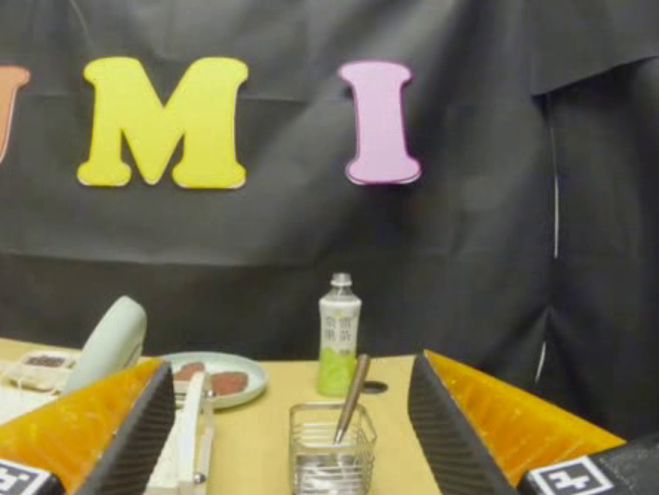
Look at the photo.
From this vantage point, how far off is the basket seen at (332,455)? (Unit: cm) Around 39 cm.
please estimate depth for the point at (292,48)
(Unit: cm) Around 96 cm.
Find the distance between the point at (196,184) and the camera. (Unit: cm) Around 93 cm.
